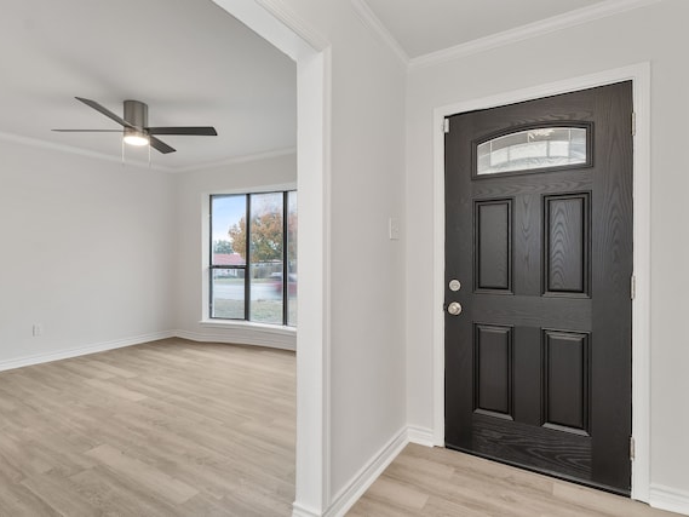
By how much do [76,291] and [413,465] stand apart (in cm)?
472

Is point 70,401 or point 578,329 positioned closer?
point 578,329

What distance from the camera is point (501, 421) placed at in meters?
2.37

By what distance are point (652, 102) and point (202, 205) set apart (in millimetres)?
5342

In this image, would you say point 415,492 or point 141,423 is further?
point 141,423

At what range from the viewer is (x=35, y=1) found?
204 cm

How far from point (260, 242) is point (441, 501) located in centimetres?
438

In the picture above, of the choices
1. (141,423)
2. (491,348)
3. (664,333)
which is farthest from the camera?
(141,423)

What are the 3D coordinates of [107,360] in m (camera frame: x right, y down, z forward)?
(-2.96, 1.27, 4.72)

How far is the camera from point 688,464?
6.37 ft

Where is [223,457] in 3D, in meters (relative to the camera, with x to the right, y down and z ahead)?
(-0.77, 1.26, 2.43)

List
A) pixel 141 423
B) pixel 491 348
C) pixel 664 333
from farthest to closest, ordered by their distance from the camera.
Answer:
pixel 141 423 → pixel 491 348 → pixel 664 333

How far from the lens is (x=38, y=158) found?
14.8 feet

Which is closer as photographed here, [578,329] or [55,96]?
[578,329]

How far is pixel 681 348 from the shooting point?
196 cm

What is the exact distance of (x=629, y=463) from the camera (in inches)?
81.2

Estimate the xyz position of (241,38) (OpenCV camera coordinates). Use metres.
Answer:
(-0.65, -1.40, 2.43)

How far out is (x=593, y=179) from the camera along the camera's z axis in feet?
7.05

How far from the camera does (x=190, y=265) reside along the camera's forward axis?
597cm

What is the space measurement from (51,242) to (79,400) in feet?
7.54

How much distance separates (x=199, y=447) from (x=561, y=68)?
322cm

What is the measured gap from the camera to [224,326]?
225 inches

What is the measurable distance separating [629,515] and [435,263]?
158 centimetres
